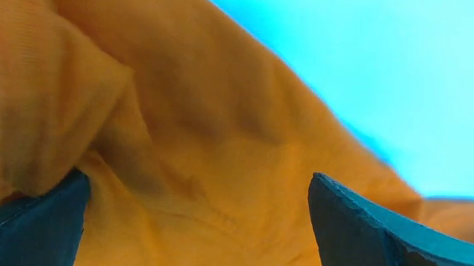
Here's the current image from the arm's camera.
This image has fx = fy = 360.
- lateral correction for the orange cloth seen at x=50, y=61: Left.
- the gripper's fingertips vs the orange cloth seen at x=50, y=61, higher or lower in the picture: Lower.
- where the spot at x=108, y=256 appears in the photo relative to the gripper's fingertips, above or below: Below.
